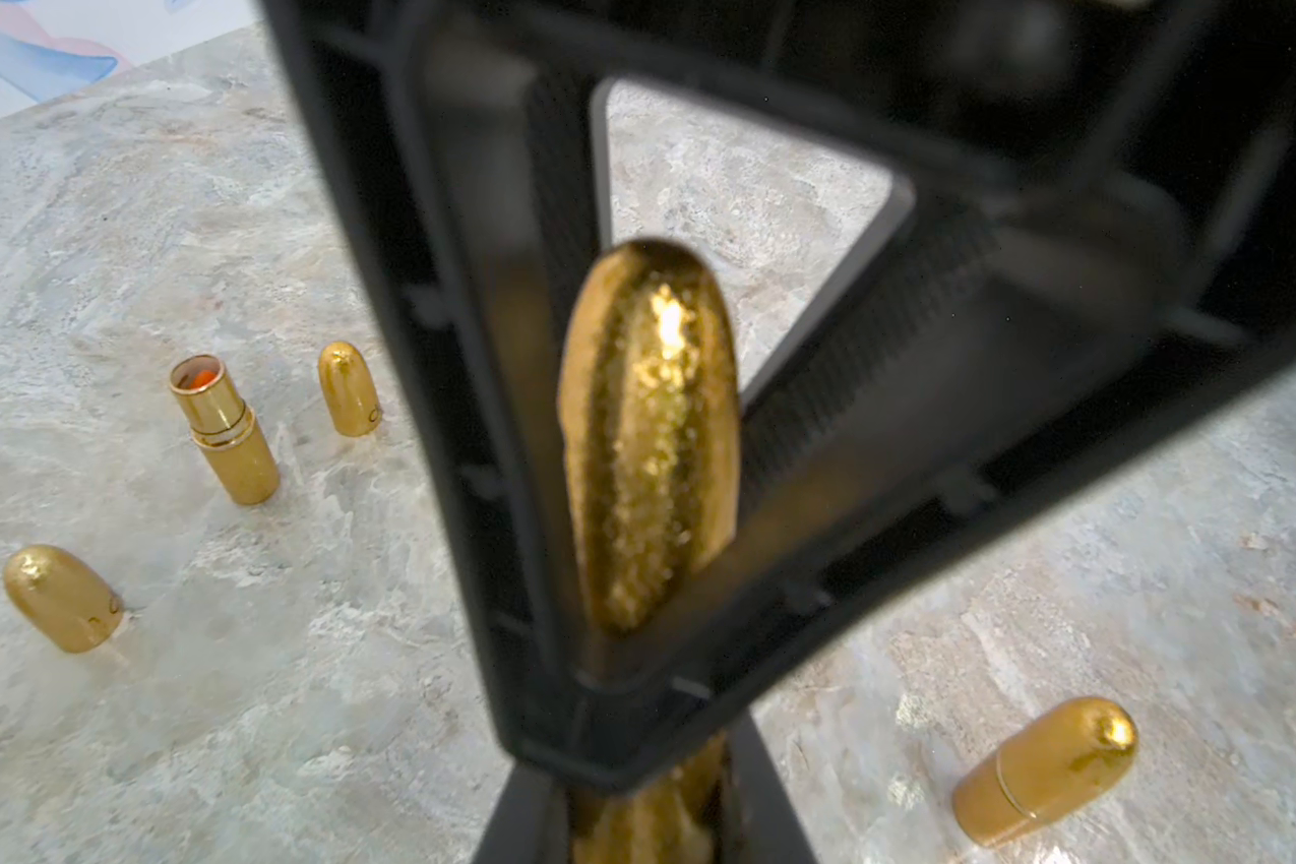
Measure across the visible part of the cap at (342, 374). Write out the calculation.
True span ≈ 4.0 cm
Opposite edges: (332, 342), (363, 435)
Span in pixels = √((363 - 332)² + (435 - 342)²) = 98 px
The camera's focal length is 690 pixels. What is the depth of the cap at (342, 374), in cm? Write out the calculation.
Distance = focal length · true span / span in pixels = 690 · 4.0 / 98 = 28.2 cm
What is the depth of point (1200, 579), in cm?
27.0
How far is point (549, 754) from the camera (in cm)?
6.3
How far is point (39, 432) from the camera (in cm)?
27.3
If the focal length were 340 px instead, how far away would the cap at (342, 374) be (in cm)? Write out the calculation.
Distance = focal length · true span / span in pixels = 340 · 4.0 / 98 = 13.9 cm
